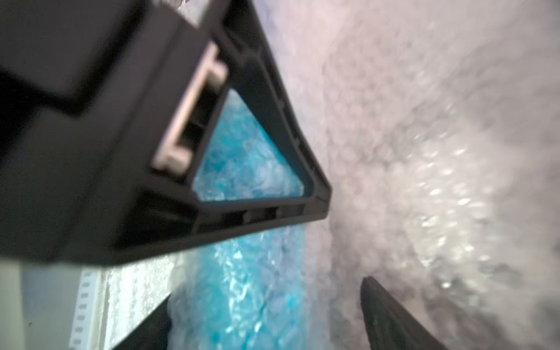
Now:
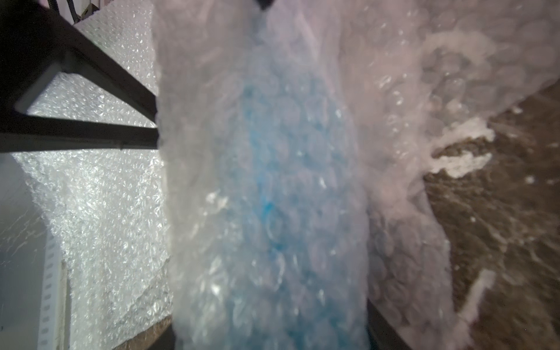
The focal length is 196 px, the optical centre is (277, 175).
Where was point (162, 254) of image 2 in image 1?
hidden
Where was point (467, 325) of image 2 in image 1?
out of view
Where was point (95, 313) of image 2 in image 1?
hidden
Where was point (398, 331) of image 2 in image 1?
out of view
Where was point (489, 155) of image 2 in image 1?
out of view
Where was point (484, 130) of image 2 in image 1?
out of view
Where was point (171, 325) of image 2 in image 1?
on the gripper
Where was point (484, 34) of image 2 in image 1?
out of view
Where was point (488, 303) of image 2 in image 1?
out of view
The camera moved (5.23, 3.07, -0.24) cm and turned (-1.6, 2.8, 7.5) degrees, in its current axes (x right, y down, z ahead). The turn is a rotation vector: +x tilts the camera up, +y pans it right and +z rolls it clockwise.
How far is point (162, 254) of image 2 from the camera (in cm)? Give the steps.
Same point in image 1: hidden, so can't triangulate
Depth ≈ 15.8 cm
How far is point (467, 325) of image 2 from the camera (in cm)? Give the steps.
Same point in image 1: out of view, so can't triangulate
Depth ≈ 7.8 cm
